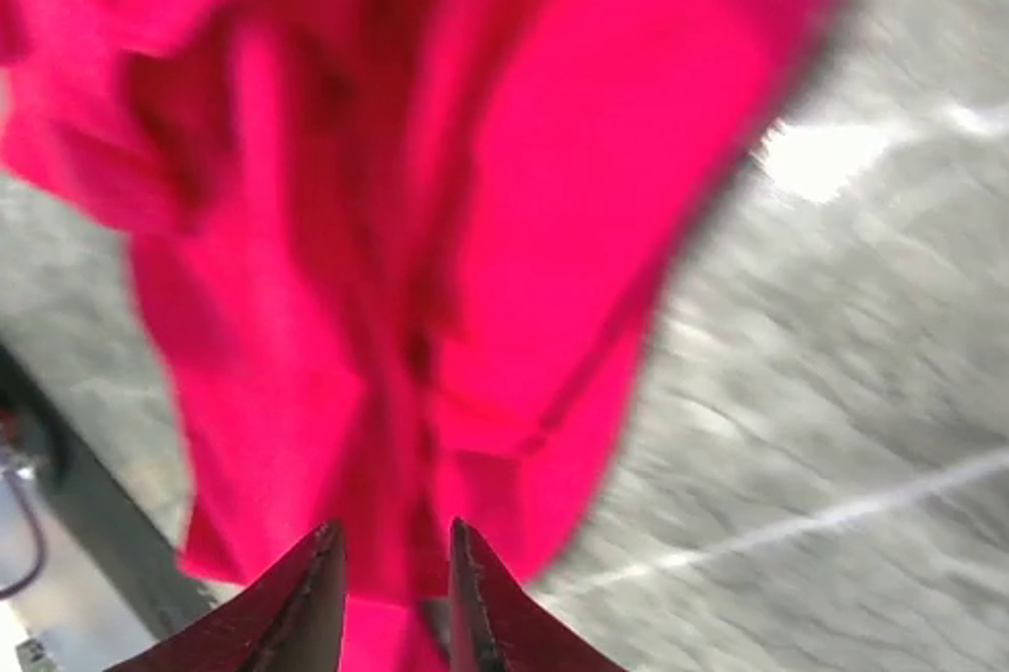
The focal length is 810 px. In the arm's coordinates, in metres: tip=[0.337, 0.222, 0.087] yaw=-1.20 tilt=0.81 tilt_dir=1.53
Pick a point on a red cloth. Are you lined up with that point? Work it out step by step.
Red cloth: at (399, 179)
Going straight down, the gripper lands at: (600, 408)
Gap right in the image ≈ -0.053 m
Gap up in the image ≈ 0.045 m
Image right, in the arm's axes = (cos(yaw), sin(yaw)) = (cos(-1.20), sin(-1.20)) = (0.362, -0.932)
Image up, in the arm's axes = (-sin(yaw), cos(yaw)) = (0.932, 0.362)
Move = gap right * image right + gap up * image up = -0.053 * (0.362, -0.932) + 0.045 * (0.932, 0.362) = (0.023, 0.066) m
Goal = tip + move = (0.337, 0.222) + (0.023, 0.066) = (0.360, 0.288) m
Length of the move = sqrt(0.023^2 + 0.066^2) = 0.070 m
Lined up (within 0.02 m)? 0.070 >= 0.02, so no
